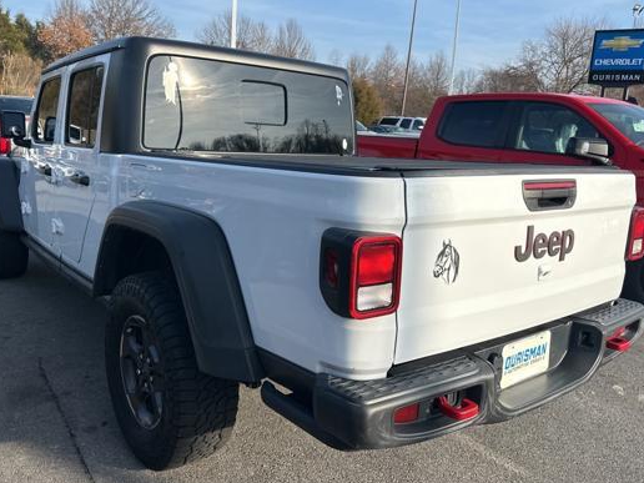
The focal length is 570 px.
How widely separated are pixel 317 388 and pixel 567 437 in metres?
1.94

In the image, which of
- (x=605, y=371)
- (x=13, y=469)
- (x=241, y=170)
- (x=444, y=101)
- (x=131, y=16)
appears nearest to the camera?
(x=241, y=170)

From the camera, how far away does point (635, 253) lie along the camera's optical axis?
2982 millimetres

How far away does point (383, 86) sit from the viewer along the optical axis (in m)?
57.8

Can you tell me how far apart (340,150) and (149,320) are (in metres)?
2.19

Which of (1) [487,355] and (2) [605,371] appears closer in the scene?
(1) [487,355]

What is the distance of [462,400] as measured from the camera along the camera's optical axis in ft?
6.82

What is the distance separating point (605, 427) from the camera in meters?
3.28

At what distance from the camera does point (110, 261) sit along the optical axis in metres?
2.92

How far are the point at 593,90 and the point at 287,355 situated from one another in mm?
38745

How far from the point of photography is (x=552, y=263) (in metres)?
2.40

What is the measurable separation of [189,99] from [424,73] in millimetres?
61551

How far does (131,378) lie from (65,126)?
75.7 inches

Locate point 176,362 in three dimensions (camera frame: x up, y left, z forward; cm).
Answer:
(-50, 60, 231)

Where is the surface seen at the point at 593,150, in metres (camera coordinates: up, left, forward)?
(0.75, -2.23, 4.75)

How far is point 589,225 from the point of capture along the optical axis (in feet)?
8.37

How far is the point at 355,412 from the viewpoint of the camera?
1.75 m

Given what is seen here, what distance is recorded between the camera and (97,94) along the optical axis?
326cm

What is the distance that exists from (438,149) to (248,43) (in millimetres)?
39556

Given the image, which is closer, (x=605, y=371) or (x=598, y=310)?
(x=598, y=310)

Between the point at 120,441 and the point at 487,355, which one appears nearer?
the point at 487,355

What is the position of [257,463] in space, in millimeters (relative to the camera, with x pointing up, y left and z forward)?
(-1067, 310, 2735)

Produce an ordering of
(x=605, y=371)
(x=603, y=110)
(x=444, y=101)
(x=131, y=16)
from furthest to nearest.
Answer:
(x=131, y=16), (x=444, y=101), (x=603, y=110), (x=605, y=371)
